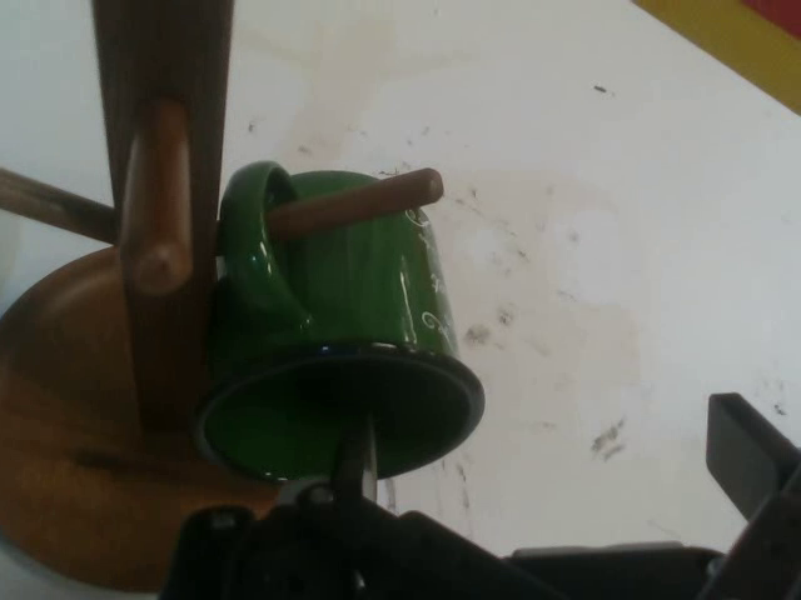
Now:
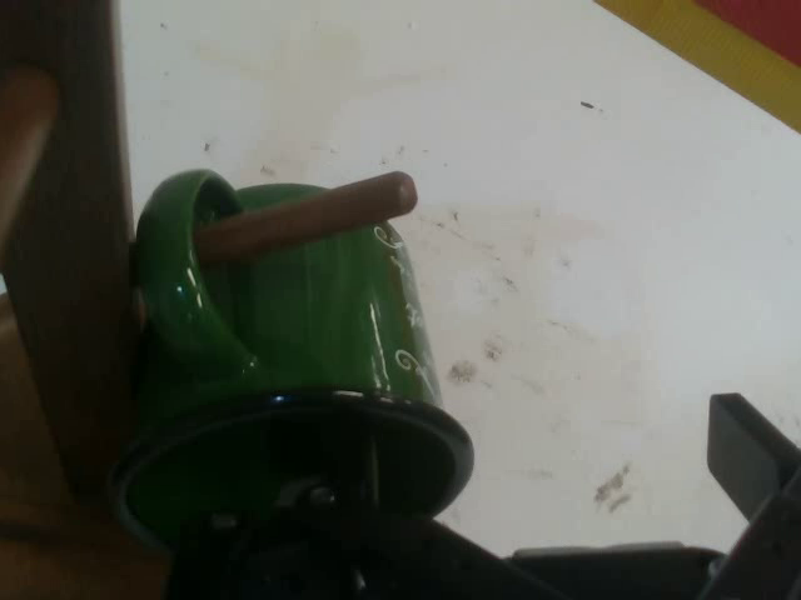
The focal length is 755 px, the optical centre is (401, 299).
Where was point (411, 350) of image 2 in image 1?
[434, 312]
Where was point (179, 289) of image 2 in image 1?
[253, 259]
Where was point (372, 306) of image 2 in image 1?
[402, 276]
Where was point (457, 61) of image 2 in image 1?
[479, 46]
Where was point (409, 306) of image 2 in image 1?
[434, 276]
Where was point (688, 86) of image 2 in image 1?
[698, 71]
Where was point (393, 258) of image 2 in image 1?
[420, 235]
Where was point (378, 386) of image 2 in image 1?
[407, 340]
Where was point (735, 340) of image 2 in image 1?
[728, 311]
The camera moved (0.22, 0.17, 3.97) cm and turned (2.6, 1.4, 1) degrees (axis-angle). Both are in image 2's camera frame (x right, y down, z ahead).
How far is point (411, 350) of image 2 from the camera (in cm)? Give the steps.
In image 1: (434, 312)
Lens distortion: small
With the camera's turn undone = (434, 312) rotated by (-2.6, -1.4, -1) degrees = (416, 346)
Shift in x = 416 − 411 = 5 px, too small to triangulate
Estimated depth ≈ 18.9 cm
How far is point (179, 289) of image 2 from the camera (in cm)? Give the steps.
In image 1: (253, 259)
Lens distortion: small
With the camera's turn undone = (253, 259) rotated by (-2.6, -1.4, -1) degrees = (234, 296)
Shift in x = 234 − 179 = 55 px
Pixels from centre = 234 − 401 = -167 px
Depth = (focal length × move right − pixels from centre × move ahead) ÷ shift = (755 × 0.22 − (-167) × 3.97) ÷ 55 = (166.1 − (-662.99)) ÷ 55 = 829.09 ÷ 55 = 15.1 cm
